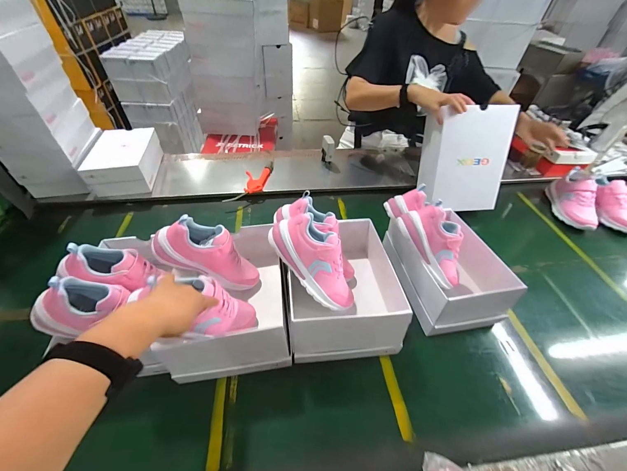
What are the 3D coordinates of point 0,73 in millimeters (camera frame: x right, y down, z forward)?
(-744, -384, 643)

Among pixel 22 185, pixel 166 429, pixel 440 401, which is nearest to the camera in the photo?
pixel 166 429

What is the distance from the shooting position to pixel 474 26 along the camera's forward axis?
117.4cm

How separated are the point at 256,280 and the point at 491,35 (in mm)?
1443

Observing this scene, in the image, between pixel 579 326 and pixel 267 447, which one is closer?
pixel 267 447

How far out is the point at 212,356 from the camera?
529mm

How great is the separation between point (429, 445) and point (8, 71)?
1.23 meters

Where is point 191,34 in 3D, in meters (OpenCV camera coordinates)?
(-0.538, -0.889, 1.197)

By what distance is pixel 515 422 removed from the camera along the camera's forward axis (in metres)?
0.52

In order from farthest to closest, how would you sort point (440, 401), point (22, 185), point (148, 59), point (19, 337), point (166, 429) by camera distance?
point (148, 59)
point (22, 185)
point (19, 337)
point (440, 401)
point (166, 429)

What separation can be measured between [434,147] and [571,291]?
62.3 cm

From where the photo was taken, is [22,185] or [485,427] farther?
[22,185]

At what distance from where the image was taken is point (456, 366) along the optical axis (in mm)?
600

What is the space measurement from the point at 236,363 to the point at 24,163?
86.8 cm

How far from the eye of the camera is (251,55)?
1.29 m

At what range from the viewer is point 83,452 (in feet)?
1.33

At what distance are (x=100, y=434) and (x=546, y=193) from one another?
4.975 feet

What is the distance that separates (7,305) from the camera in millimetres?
659

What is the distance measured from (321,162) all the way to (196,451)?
3.092 ft

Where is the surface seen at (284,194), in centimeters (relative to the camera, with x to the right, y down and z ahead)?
(-10.2, -14.2, 95.0)

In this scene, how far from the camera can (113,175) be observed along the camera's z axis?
0.84 meters

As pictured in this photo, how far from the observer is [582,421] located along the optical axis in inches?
20.58

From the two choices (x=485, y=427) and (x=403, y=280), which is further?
(x=403, y=280)
